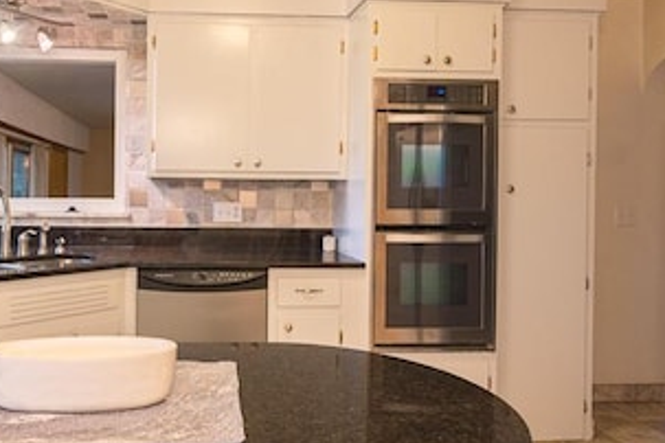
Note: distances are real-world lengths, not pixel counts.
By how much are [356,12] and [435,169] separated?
2.96 feet

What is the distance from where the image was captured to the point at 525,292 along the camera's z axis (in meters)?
3.71

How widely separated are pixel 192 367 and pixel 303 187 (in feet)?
9.28

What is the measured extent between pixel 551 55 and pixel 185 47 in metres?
1.83

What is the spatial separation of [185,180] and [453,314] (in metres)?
1.59

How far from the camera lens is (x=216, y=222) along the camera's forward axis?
3.90m

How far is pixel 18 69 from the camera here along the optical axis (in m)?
3.75

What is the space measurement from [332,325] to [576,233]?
1327mm

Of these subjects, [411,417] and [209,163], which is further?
[209,163]

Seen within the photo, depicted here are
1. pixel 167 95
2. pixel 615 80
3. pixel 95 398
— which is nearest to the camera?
pixel 95 398

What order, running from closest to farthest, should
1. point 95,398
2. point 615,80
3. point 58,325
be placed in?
point 95,398, point 58,325, point 615,80

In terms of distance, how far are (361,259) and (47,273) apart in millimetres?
1490

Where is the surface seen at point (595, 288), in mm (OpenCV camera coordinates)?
(1506, 402, 4424)

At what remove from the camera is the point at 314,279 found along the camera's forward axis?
11.2 ft

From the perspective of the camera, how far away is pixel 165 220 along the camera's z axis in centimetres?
384

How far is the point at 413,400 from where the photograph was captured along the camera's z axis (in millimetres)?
1103

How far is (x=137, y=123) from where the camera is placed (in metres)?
3.86

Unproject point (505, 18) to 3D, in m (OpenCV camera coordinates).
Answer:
(0.82, -1.00, 3.68)

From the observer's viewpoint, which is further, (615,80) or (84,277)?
(615,80)

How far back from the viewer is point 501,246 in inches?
145

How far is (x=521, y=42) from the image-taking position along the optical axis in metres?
3.70

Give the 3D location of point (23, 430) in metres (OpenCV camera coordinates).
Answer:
(-0.38, 0.26, 0.80)
